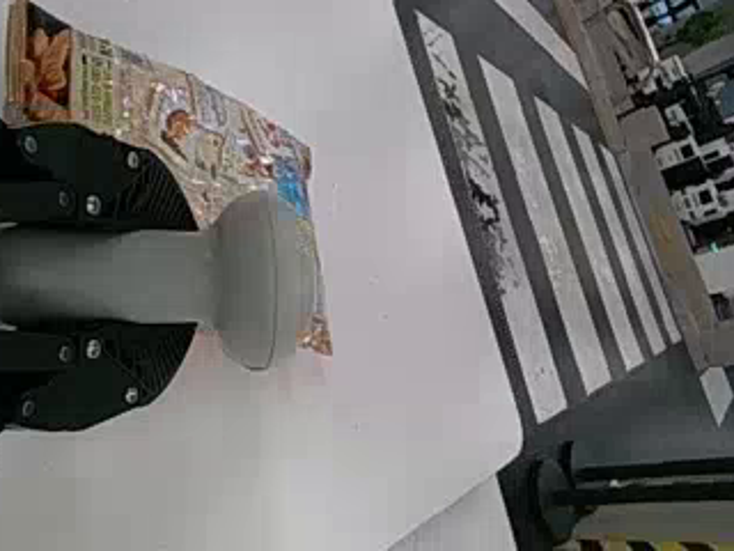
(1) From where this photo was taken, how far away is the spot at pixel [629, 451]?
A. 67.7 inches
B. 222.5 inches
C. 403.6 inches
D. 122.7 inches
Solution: D
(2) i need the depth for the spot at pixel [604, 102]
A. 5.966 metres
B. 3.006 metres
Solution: A
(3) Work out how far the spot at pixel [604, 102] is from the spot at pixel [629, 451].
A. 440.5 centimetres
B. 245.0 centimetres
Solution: A
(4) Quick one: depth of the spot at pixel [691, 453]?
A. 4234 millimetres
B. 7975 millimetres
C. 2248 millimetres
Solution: A
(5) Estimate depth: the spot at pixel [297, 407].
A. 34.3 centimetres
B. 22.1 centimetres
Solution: A
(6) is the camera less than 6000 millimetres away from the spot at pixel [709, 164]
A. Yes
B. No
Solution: B
